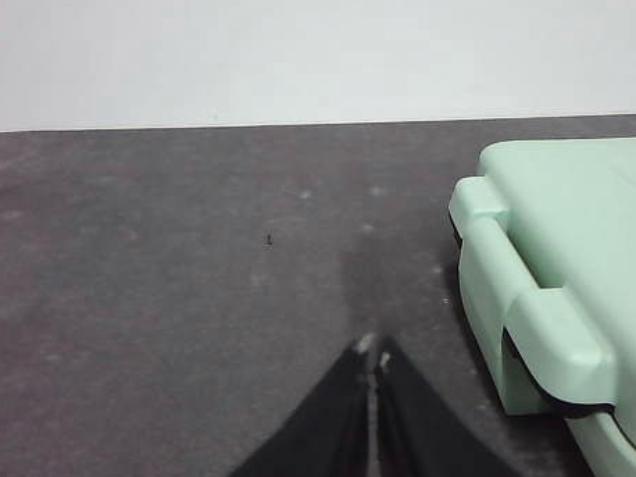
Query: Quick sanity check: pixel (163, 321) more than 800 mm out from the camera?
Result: no
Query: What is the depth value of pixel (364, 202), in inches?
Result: The camera sees pixel (364, 202) at a depth of 20.8 in.
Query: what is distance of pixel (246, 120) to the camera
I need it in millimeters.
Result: The camera is separated from pixel (246, 120) by 714 mm.
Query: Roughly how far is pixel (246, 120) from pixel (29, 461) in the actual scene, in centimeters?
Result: Pixel (246, 120) and pixel (29, 461) sit about 47.8 cm from each other.
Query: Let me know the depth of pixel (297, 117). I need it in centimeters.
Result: Pixel (297, 117) appears at a camera distance of 71.6 cm.
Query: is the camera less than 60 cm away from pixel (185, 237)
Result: yes
